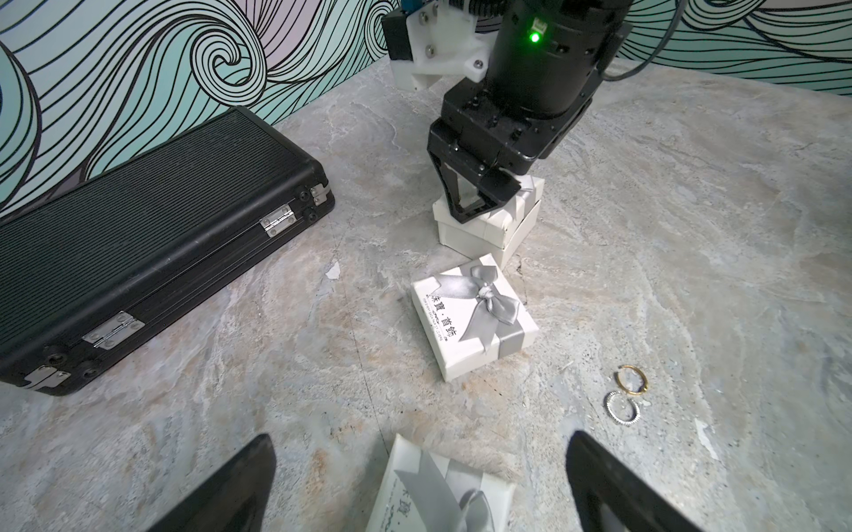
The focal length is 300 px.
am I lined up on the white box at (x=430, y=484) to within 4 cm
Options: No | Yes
No
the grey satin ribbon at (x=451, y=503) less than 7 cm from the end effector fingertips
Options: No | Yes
No
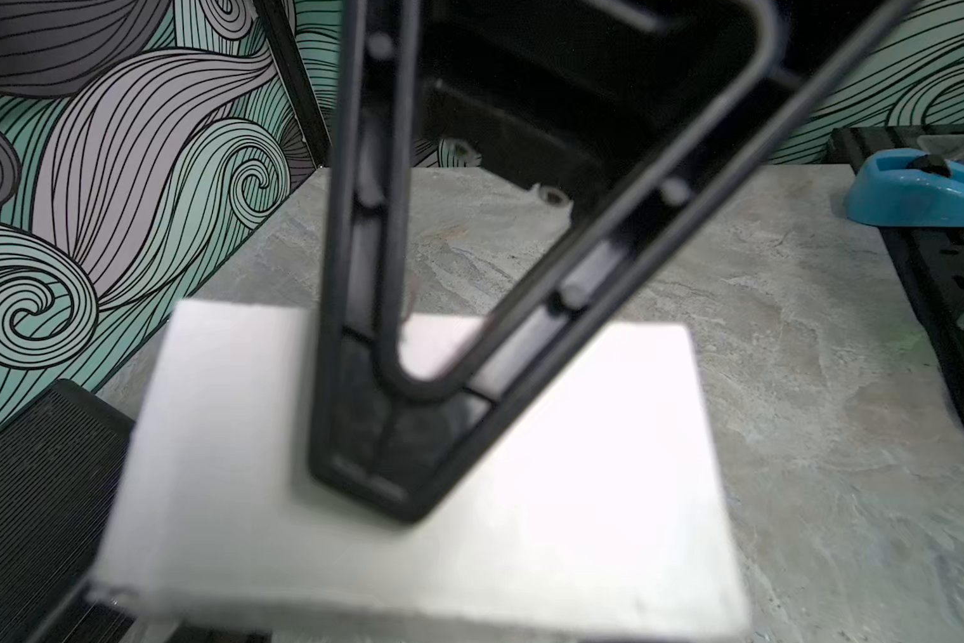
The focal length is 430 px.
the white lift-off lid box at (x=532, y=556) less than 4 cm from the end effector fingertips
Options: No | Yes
No
